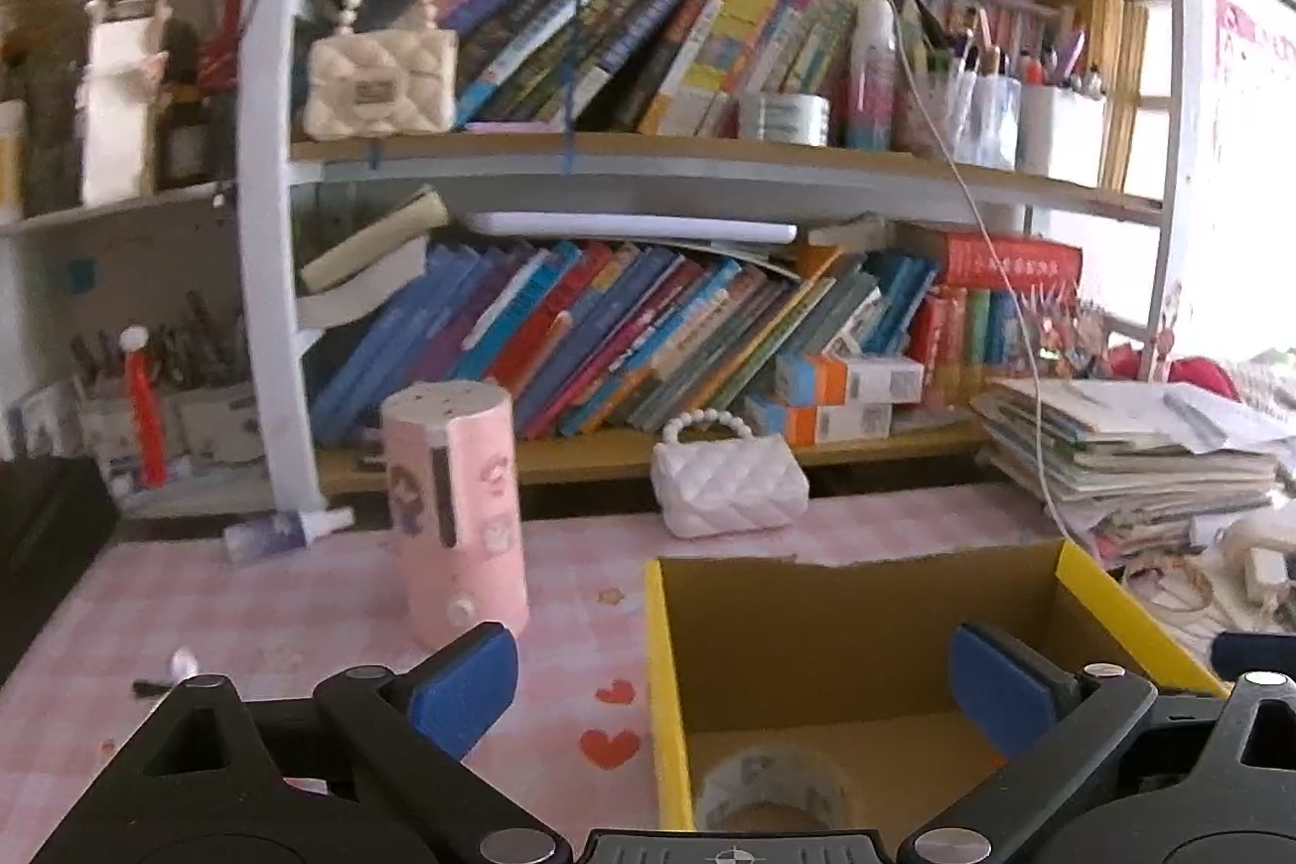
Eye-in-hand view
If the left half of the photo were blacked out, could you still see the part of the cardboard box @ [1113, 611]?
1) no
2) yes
2
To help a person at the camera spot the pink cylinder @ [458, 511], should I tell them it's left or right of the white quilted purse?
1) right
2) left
2
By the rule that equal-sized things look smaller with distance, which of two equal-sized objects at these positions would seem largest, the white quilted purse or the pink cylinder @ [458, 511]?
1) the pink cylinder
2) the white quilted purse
1
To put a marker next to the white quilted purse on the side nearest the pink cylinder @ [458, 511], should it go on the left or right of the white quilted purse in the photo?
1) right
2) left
2
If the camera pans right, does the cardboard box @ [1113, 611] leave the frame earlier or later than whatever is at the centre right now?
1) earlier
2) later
2
